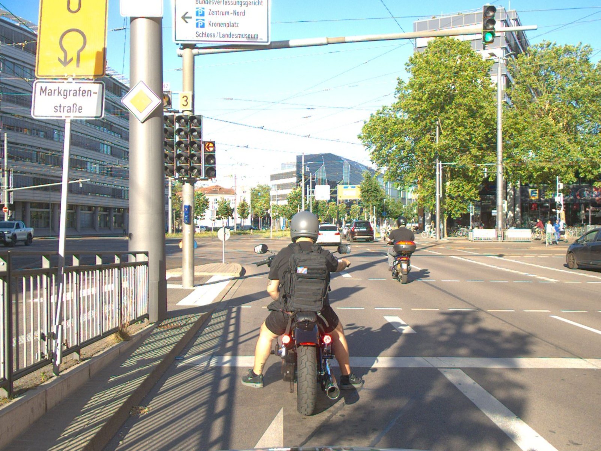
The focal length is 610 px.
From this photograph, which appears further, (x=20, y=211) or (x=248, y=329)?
(x=20, y=211)

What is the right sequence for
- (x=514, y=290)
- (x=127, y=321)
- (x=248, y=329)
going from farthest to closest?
(x=514, y=290)
(x=248, y=329)
(x=127, y=321)

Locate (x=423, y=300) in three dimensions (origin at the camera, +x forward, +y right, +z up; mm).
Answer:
(12228, 2468, -1443)

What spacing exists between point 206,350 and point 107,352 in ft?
5.48

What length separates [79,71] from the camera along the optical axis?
518cm

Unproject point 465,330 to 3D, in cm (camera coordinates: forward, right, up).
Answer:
(900, 244, -149)

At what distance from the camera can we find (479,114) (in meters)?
60.7

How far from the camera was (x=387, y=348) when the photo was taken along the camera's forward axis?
7500mm

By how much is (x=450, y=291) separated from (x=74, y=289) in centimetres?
840

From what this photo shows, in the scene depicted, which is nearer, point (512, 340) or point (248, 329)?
point (512, 340)

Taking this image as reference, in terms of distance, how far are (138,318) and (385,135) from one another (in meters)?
60.4

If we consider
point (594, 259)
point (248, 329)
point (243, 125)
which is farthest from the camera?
point (243, 125)

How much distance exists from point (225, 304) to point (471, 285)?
292 inches

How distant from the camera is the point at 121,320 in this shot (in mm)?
6863

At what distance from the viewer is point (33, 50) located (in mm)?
5168

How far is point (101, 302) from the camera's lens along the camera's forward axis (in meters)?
6.14

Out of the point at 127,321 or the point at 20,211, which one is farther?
the point at 20,211

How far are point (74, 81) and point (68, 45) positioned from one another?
31cm

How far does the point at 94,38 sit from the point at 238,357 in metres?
10.1

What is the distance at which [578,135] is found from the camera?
61.9m

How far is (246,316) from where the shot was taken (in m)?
9.98

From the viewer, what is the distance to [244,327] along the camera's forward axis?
29.5 ft

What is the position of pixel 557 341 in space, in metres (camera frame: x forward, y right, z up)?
(8.18, 3.46, -1.49)
